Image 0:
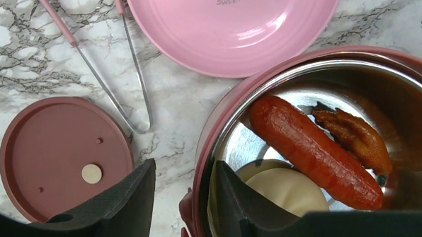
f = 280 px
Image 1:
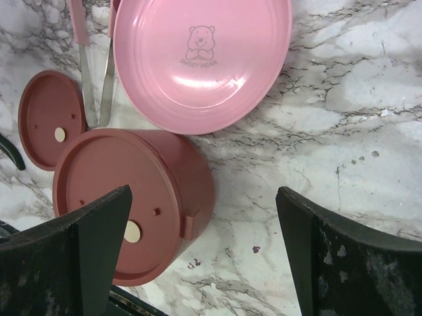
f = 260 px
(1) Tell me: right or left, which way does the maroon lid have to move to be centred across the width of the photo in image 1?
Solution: Right.
